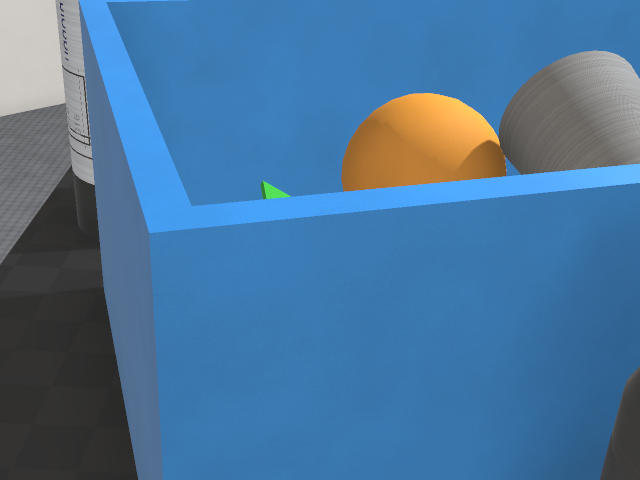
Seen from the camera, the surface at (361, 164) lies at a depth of 38.9 cm.
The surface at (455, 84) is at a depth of 49.6 cm.
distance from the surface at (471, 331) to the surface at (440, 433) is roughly 3.8 cm
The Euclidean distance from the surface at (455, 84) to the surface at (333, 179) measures 9.0 cm.
